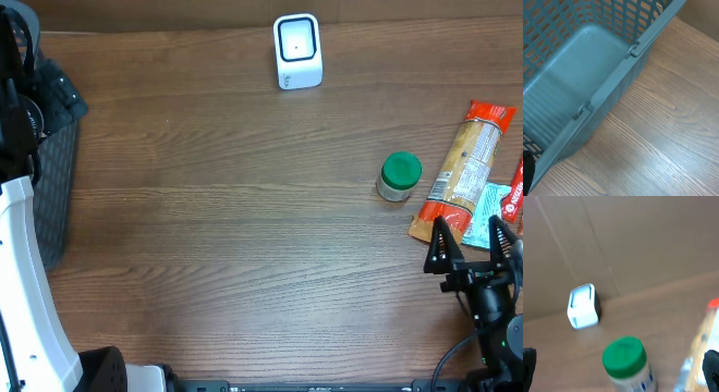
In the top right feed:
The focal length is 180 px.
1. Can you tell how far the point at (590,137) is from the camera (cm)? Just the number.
47.3
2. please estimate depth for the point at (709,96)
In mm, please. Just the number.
496
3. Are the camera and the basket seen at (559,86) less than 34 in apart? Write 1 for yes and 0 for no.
1
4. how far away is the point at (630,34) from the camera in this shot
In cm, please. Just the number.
46.9
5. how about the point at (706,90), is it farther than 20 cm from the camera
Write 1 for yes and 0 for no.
1
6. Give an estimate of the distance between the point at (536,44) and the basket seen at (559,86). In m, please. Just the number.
0.120
